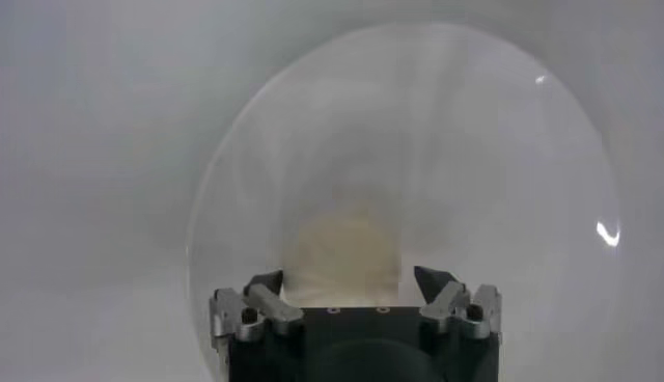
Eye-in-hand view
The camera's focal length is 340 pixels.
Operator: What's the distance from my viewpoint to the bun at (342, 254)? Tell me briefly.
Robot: The camera is 0.249 m from the bun at (342, 254).
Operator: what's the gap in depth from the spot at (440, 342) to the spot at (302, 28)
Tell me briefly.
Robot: I'd say 0.081 m.
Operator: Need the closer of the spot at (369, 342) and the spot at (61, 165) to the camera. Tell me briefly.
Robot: Closer: the spot at (369, 342)
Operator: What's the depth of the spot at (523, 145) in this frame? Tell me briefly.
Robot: It's 0.251 m away.
